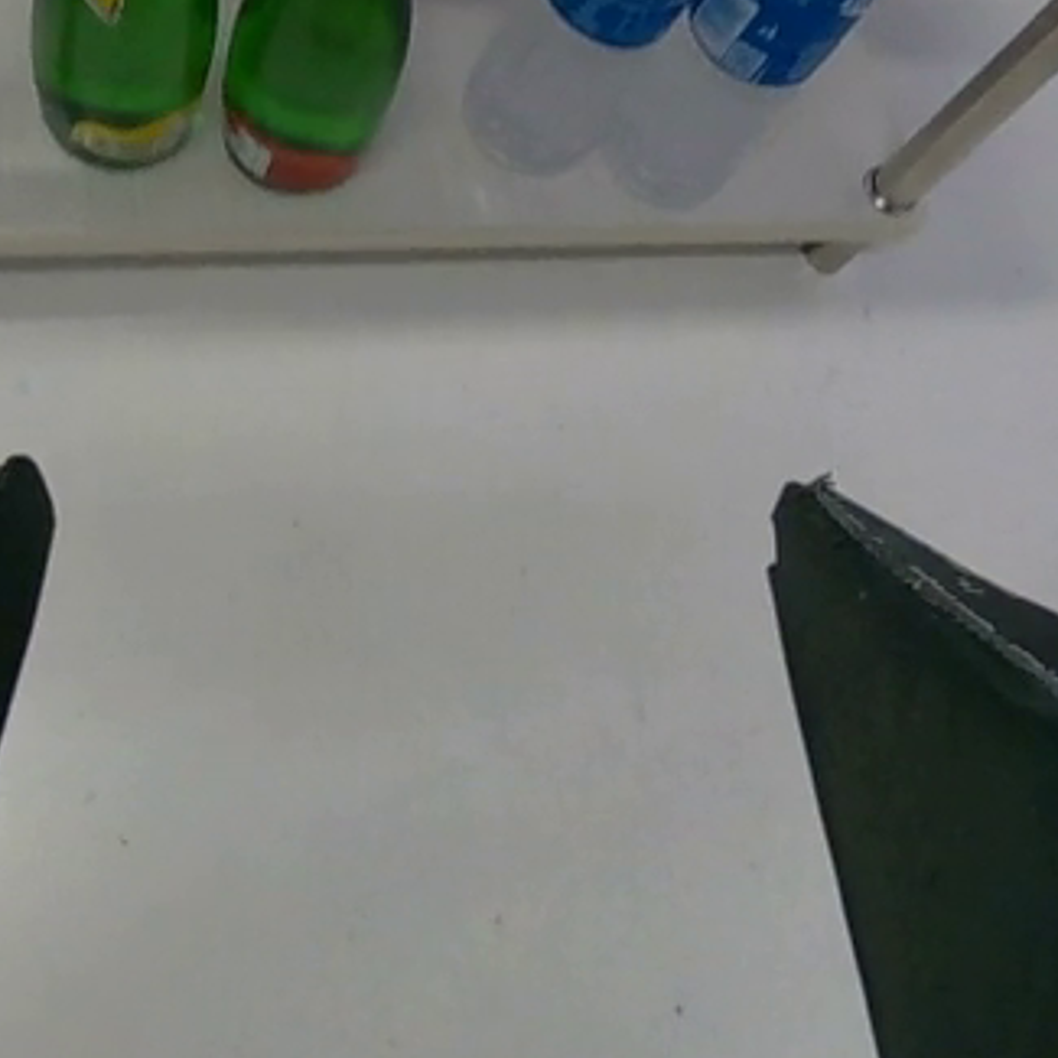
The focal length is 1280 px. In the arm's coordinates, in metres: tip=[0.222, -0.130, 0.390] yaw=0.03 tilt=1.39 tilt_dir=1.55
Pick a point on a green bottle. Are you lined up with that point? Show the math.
Green bottle: pixel (320, 37)
Going straight down, the gripper lands at: (118, 870)
Error right in the picture ≈ 0.020 m
Error up in the picture ≈ 0.267 m
Picture right, in the arm's axes = (cos(yaw), sin(yaw)) = (cos(0.03), sin(0.03)) = (1.000, 0.030)
Picture up, in the arm's axes = (-sin(yaw), cos(yaw)) = (-0.030, 1.000)
Move = error right × picture right + error up × picture up = 0.020 × (1.000, 0.030) + 0.267 × (-0.030, 1.000) = (0.012, 0.268) m
Target = tip + move = (0.222, -0.130) + (0.012, 0.268) = (0.234, 0.138) m
Distance to move = √(0.012² + 0.268²) = 0.268 m
Lined up (within 0.02 m)? 0.268 ≥ 0.02, so no
